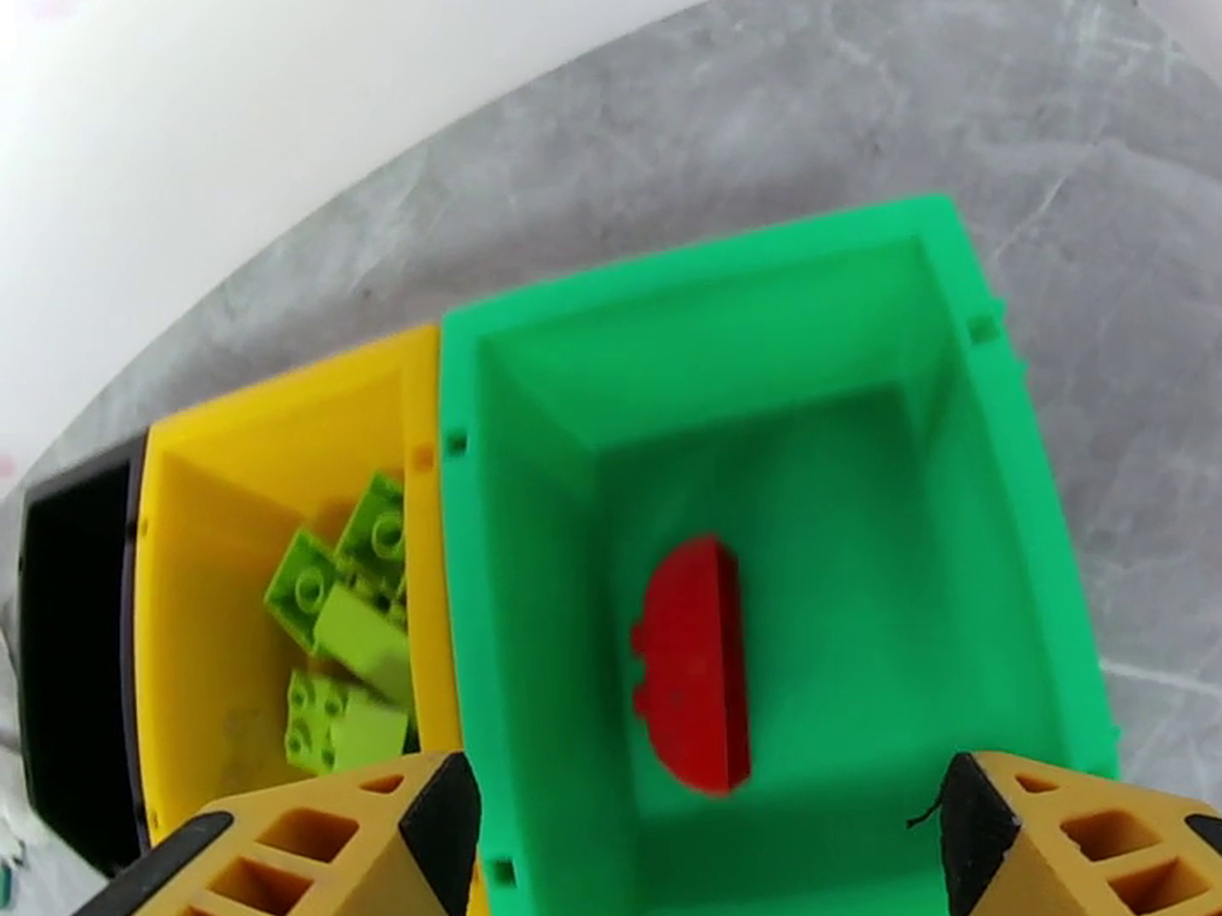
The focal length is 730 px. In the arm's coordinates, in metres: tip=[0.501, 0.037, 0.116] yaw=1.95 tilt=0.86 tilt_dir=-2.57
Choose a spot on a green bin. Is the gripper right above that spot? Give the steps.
Green bin: pixel (684, 267)
Going straight down, the gripper lands at: (791, 747)
Offset right in the picture: about -0.011 m
Offset up in the picture: about 0.101 m
Picture right, in the arm's axes = (cos(yaw), sin(yaw)) = (cos(1.95), sin(1.95)) = (-0.370, 0.929)
Picture up, in the arm's axes = (-sin(yaw), cos(yaw)) = (-0.929, -0.370)
Move = offset right * picture right + offset up * picture up = -0.011 * (-0.370, 0.929) + 0.101 * (-0.929, -0.370) = (-0.090, -0.048) m
Goal = tip + move = (0.501, 0.037) + (-0.090, -0.048) = (0.411, -0.011) m
Length of the move = sqrt((-0.090)^2 + (-0.048)^2) = 0.102 m
Lined up (within 0.02 m)? 0.102 >= 0.02, so no
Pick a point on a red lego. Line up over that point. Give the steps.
Red lego: pixel (693, 665)
Going straight down, the gripper lands at: (791, 747)
Offset right in the picture: about -0.019 m
Offset up in the picture: about 0.022 m
Picture right, in the arm's axes = (cos(yaw), sin(yaw)) = (cos(1.95), sin(1.95)) = (-0.370, 0.929)
Picture up, in the arm's axes = (-sin(yaw), cos(yaw)) = (-0.929, -0.370)
Move = offset right * picture right + offset up * picture up = -0.019 * (-0.370, 0.929) + 0.022 * (-0.929, -0.370) = (-0.013, -0.026) m
Goal = tip + move = (0.501, 0.037) + (-0.013, -0.026) = (0.488, 0.011) m
Length of the move = sqrt((-0.013)^2 + (-0.026)^2) = 0.029 m
Lined up to begin with (within 0.02 m)? 0.029 >= 0.02, so no
